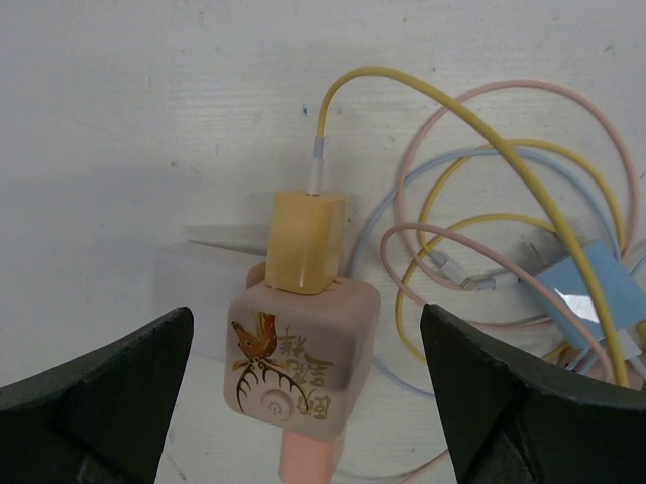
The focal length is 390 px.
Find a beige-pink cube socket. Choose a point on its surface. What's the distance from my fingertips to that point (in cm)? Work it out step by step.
Where the fingertips would meet: pixel (307, 310), depth ≈ 14.8 cm
Beige-pink cube socket: pixel (299, 350), depth ≈ 15.7 cm
Forward = object depth - fingertip depth = 15.7 - 14.8 = 0.9 cm
Right of the fingertips ≈ -0.4 cm
Down from the fingertips ≈ 1.8 cm
Distance = √(forward² + right² + down²) = √(0.9² + (-0.4)² + 1.8²) = 2.1 cm
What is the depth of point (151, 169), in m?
0.217
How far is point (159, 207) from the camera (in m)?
0.221
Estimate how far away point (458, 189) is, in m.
0.217
